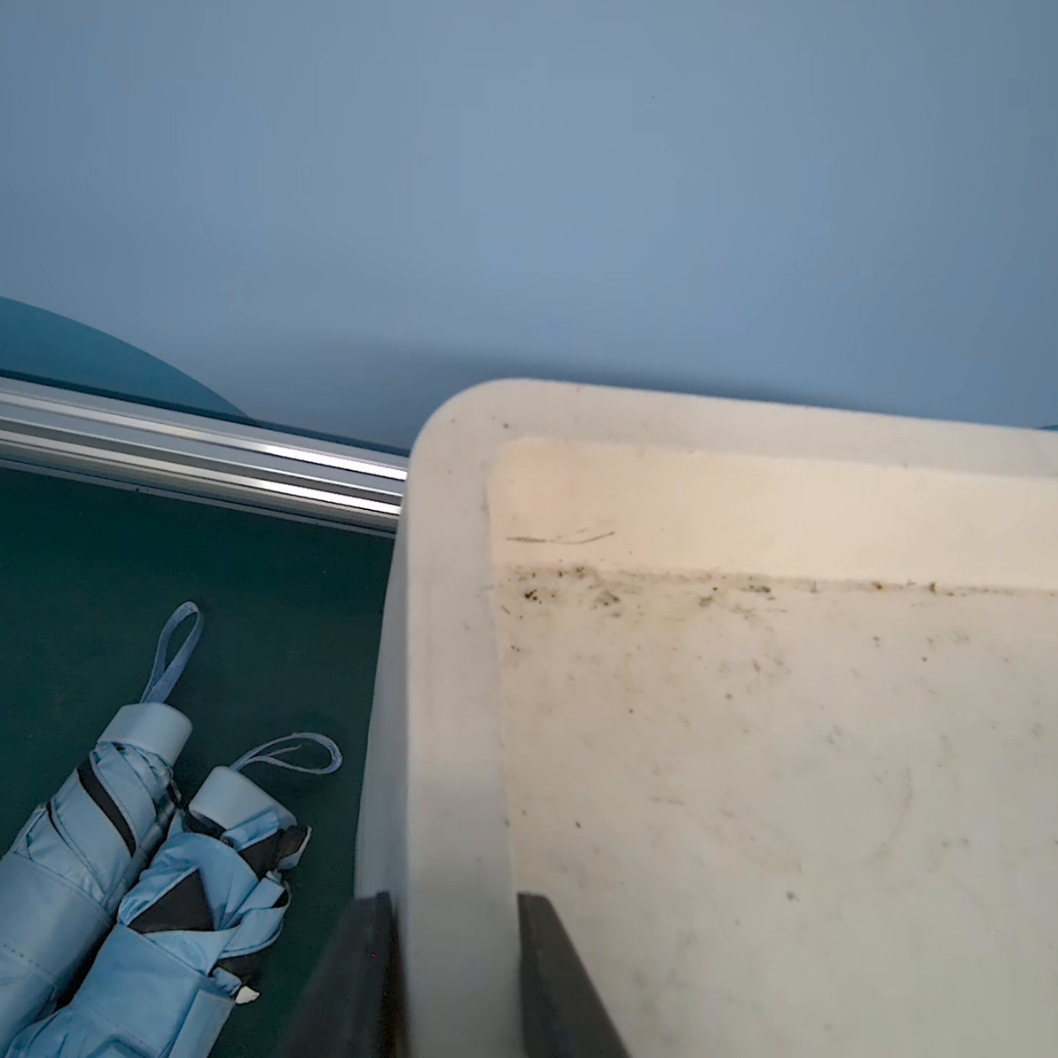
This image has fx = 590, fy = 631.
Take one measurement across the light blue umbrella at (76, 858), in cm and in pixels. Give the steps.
Actual size ≈ 5.5 cm
Opposite edges: (27, 822), (124, 893)
Apparent size = √((124 − 27)² + (893 − 822)²) = 120 px
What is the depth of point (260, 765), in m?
0.337
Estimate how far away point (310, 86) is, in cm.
24.5
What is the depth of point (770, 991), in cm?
11.3
